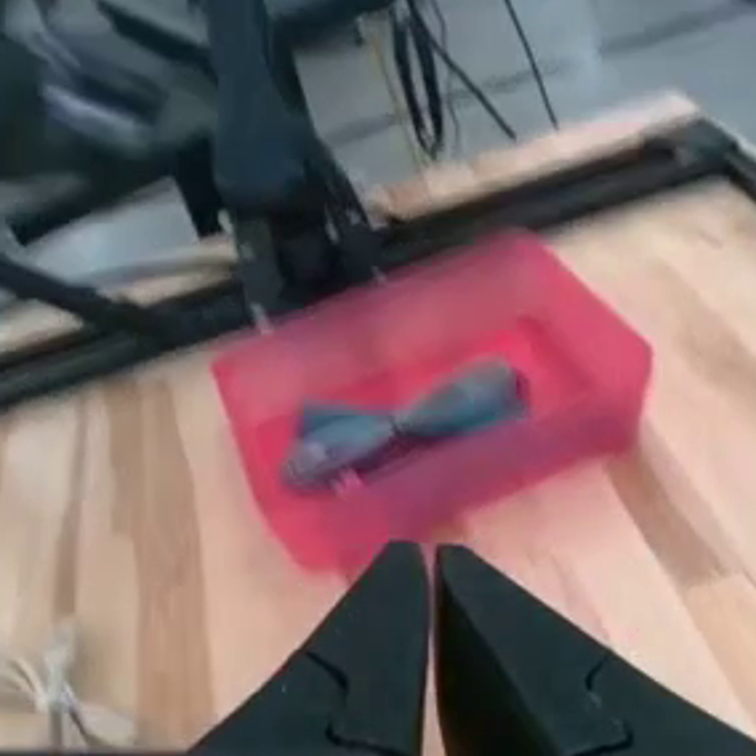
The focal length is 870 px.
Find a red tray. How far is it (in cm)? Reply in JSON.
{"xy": [491, 304], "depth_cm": 66.2}
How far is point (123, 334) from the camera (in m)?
0.77
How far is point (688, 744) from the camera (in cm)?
6.0
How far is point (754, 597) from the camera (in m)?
0.46
